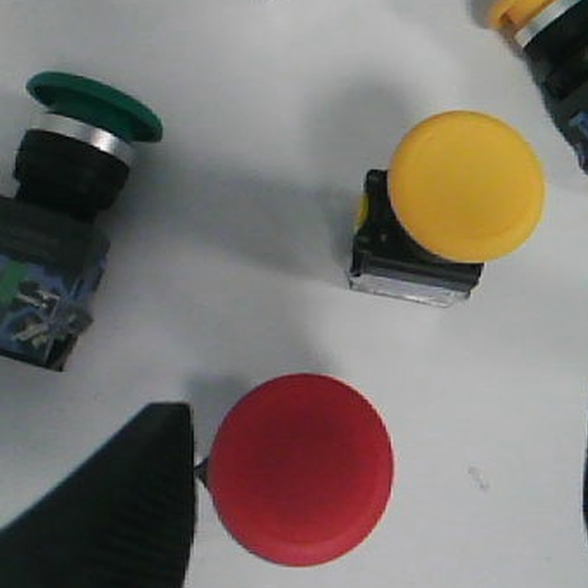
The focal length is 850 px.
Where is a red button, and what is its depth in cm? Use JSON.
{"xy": [301, 452], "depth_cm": 18.2}
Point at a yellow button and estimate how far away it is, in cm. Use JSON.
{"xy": [467, 187], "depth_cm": 20.1}
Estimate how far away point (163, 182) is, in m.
0.261
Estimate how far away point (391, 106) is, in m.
0.284
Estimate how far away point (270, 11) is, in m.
0.283
